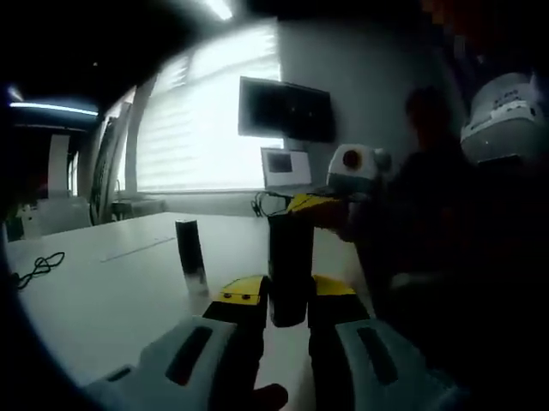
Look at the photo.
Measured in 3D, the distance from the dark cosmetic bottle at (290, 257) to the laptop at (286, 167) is 99.5cm.
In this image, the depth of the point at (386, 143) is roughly 102.0cm.
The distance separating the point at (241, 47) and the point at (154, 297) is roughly 193.3cm.
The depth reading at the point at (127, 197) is 177.3cm.
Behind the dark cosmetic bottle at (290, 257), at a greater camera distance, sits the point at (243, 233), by 53.1cm.
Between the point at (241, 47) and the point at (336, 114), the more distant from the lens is the point at (241, 47).
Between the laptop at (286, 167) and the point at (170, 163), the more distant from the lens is the point at (170, 163).
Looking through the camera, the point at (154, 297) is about 20.6cm away.
